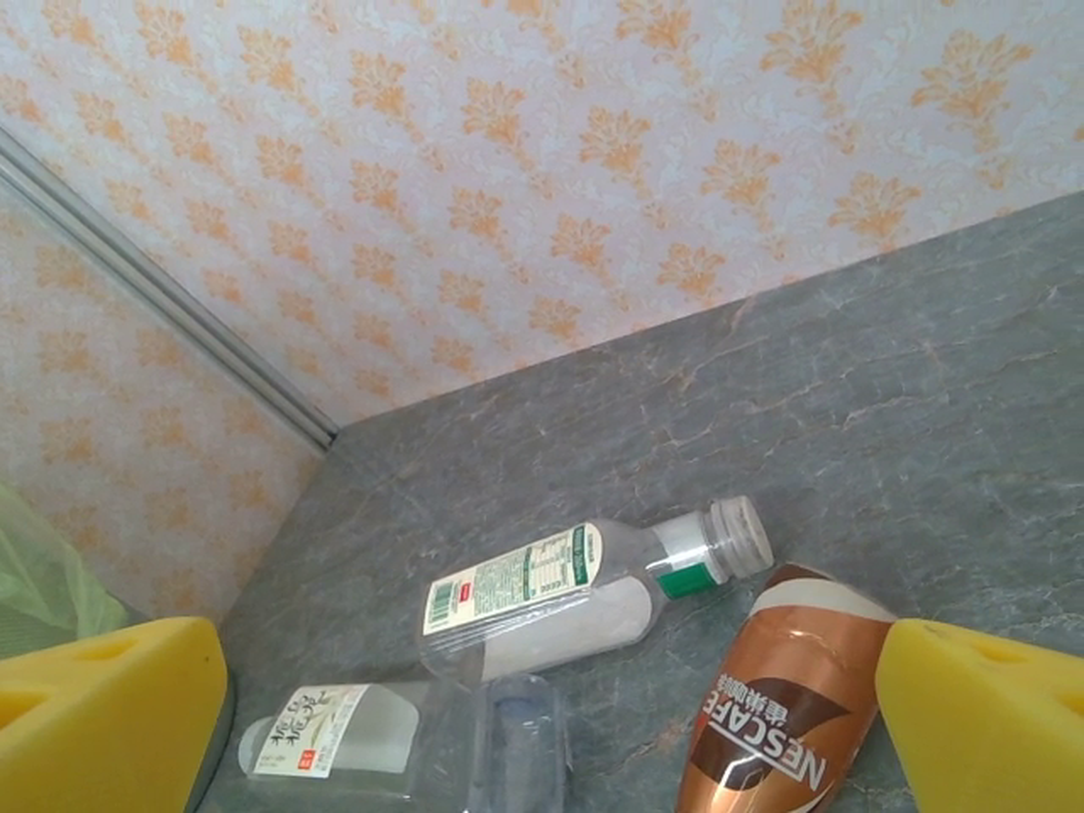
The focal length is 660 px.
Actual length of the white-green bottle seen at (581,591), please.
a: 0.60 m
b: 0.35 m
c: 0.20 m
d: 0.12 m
c
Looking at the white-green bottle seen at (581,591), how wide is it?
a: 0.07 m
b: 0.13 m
a
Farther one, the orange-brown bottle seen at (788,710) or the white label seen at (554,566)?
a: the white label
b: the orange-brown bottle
a
